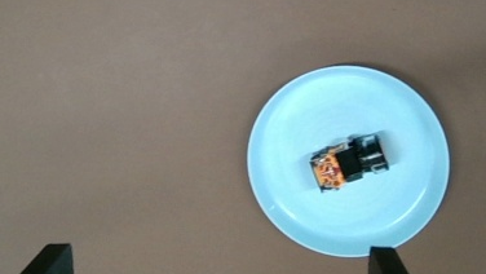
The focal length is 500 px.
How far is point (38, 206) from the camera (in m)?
0.559
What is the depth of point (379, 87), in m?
0.460
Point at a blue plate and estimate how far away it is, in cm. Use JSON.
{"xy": [332, 104], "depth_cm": 47.3}
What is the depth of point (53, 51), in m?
0.527
